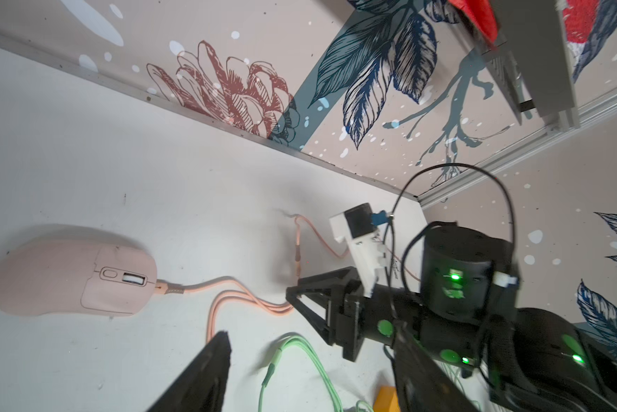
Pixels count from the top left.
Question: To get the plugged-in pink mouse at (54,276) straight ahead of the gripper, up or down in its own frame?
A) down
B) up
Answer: A)

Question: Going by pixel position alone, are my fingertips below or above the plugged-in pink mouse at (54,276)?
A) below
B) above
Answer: A)

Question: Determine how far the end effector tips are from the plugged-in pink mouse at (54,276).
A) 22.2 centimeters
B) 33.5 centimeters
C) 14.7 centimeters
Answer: A)

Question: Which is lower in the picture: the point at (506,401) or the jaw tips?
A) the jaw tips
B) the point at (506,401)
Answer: B)

